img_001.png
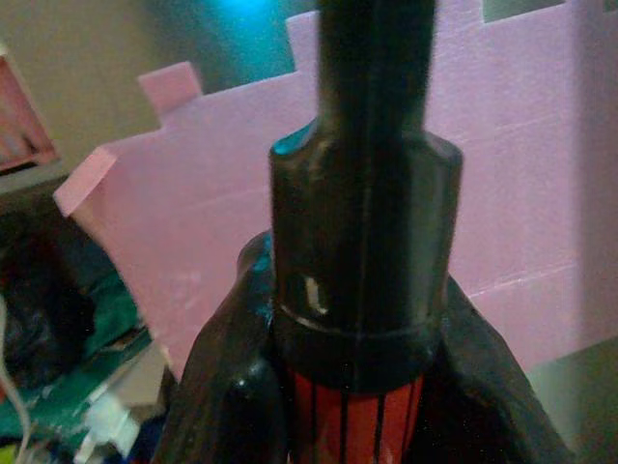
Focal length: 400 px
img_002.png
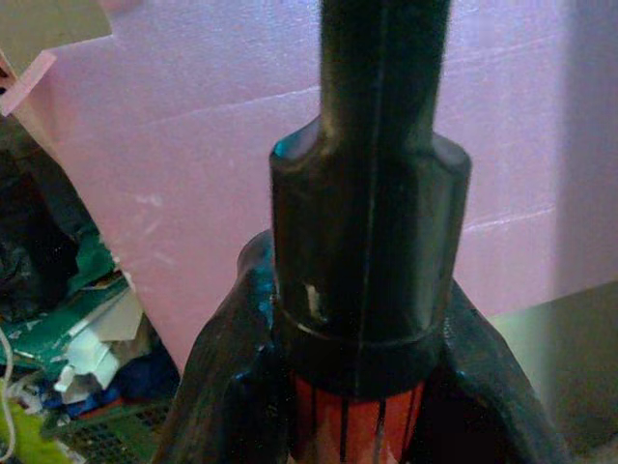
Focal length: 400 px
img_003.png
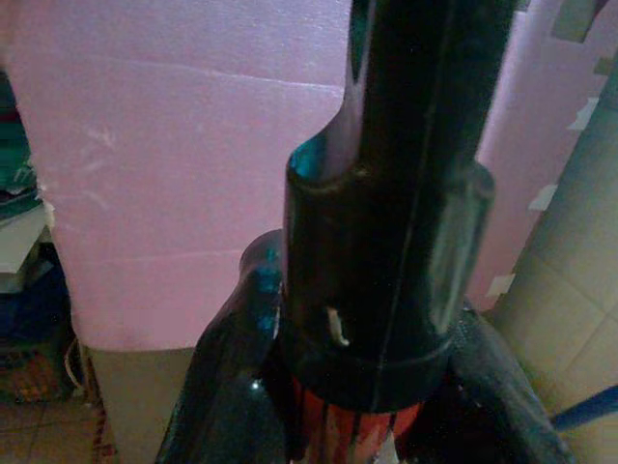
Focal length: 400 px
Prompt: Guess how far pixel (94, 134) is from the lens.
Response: 30.3 centimeters

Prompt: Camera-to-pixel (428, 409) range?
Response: 6.3 centimeters

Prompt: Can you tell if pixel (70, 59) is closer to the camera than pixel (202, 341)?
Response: no

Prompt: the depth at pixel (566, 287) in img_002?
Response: 45.1 centimeters

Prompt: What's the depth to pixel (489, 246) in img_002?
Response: 40.0 centimeters

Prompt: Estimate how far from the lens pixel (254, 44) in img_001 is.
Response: 28.3 centimeters

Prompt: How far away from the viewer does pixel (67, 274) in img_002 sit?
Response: 68.2 centimeters

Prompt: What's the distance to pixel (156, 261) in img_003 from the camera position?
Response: 37.4 centimeters

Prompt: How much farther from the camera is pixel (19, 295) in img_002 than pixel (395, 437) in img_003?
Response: 57.1 centimeters

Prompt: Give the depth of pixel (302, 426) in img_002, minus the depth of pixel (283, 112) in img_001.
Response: -23.9 centimeters

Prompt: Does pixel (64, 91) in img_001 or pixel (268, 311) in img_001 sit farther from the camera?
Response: pixel (64, 91) in img_001

